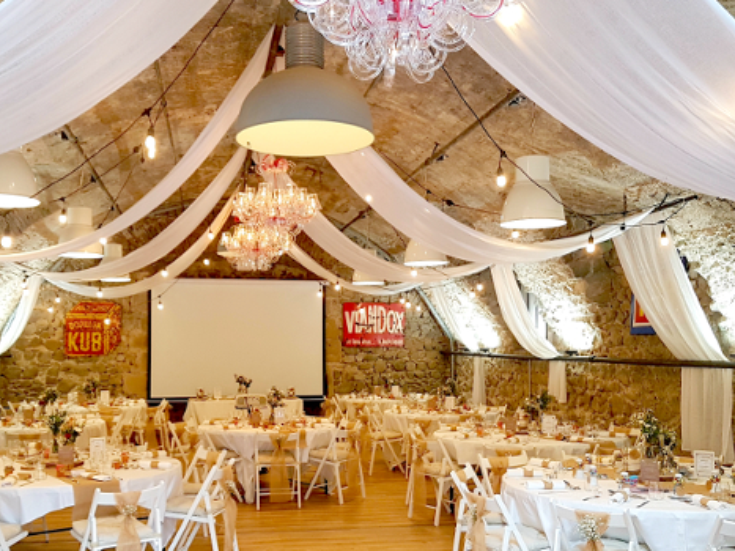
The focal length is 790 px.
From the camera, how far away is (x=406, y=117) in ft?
26.8

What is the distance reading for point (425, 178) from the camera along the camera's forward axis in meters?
10.0

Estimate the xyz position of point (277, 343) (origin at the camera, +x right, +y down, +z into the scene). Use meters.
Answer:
(-1.73, 1.32, 15.23)

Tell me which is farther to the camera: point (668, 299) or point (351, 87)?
point (668, 299)

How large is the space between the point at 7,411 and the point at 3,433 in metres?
3.63

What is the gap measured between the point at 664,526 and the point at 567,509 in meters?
0.69

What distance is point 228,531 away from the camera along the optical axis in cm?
594

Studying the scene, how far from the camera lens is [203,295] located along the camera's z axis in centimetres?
1495

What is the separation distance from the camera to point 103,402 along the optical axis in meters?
11.6

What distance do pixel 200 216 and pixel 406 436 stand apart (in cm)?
361

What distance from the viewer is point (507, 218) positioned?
609cm

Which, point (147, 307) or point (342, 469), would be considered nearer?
point (342, 469)

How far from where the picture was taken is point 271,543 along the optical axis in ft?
22.1

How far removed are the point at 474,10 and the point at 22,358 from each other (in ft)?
43.5

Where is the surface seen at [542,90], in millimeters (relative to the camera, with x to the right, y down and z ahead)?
(793, -841, 3652)

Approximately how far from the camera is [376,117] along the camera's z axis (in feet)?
27.7

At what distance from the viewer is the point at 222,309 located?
49.2 ft

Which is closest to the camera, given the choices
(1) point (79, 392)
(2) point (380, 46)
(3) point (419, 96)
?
(2) point (380, 46)

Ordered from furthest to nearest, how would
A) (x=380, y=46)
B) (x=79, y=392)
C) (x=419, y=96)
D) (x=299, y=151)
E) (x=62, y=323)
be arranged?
(x=62, y=323), (x=79, y=392), (x=419, y=96), (x=299, y=151), (x=380, y=46)

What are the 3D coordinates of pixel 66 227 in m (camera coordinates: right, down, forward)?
(-2.93, -0.47, 7.60)

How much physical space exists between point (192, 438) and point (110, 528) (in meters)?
4.67

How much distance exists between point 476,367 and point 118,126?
7.88 metres

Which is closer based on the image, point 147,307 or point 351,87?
point 351,87
